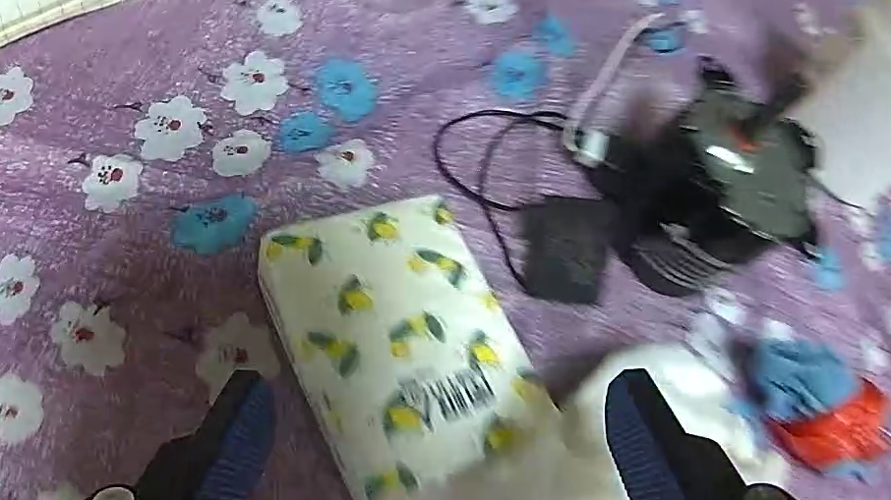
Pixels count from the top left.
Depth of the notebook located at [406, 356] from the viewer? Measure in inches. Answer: Close to 5.6 in.
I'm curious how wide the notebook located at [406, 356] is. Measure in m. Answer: Something like 0.054 m.
